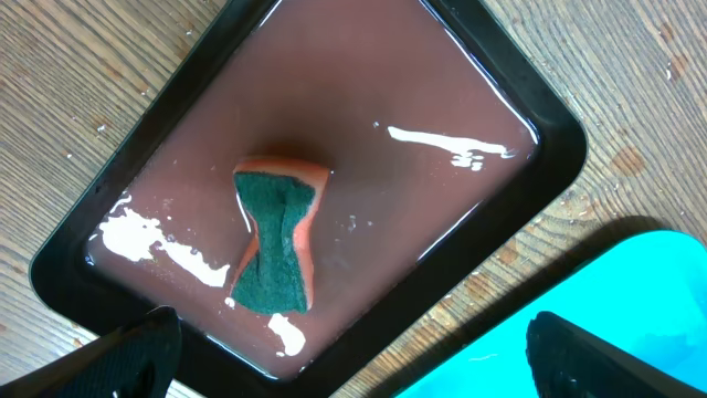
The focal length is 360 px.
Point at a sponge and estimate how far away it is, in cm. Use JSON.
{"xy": [281, 184], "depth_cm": 19.3}
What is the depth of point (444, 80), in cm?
20.7
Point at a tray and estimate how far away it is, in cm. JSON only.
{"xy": [90, 299], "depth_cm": 21.6}
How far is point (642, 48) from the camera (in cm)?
21.3
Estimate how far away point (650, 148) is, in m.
0.23
